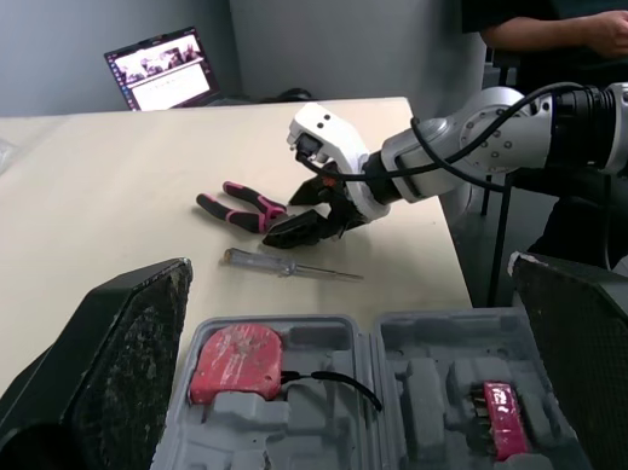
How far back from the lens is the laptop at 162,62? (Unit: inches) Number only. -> 41.2
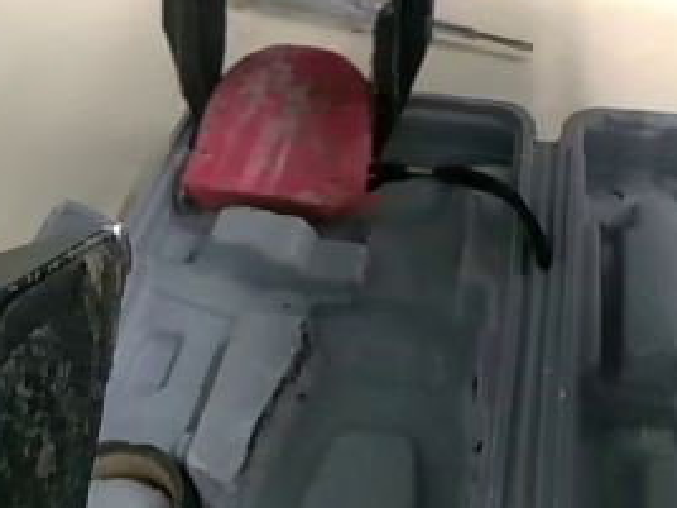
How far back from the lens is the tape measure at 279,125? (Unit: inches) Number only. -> 12.5
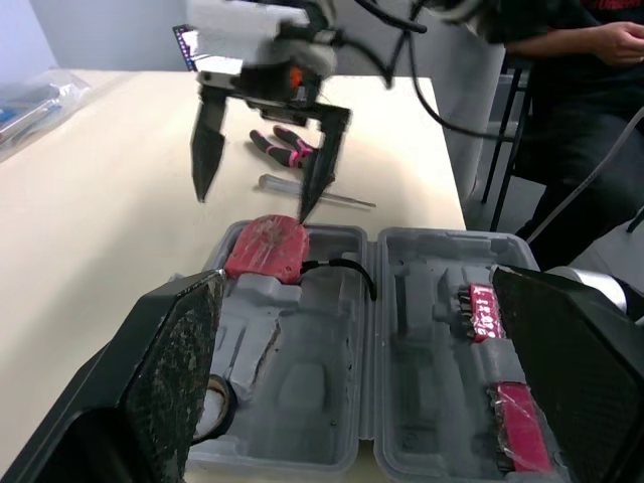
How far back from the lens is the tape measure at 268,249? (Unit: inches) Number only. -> 12.2
